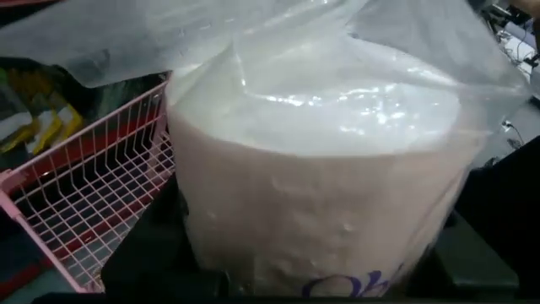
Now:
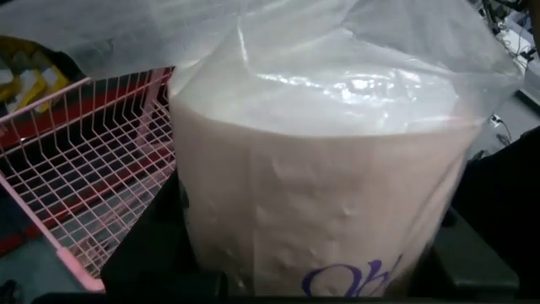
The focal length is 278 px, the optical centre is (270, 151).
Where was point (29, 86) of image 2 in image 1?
[46, 126]
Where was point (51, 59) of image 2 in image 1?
[66, 97]
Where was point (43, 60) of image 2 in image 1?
[58, 99]
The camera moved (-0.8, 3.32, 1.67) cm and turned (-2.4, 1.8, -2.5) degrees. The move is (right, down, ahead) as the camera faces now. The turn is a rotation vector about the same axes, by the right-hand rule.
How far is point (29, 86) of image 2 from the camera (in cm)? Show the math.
In image 1: (46, 126)
Lens distortion: small
With the camera's turn undone = (46, 126) rotated by (2.4, -1.8, 2.5) degrees = (32, 103)
Parallax in y = 103 - 86 = 17 px
Pixels from centre = 103 - 151 = -48 px
Depth = (focal length * move down - pixels from centre * move ahead) / parallax = (278 * 3.32 - (-48) * 1.67) / 17 = (922.96 - (-80.16)) / 17 = 1003.12 / 17 = 59.0 cm
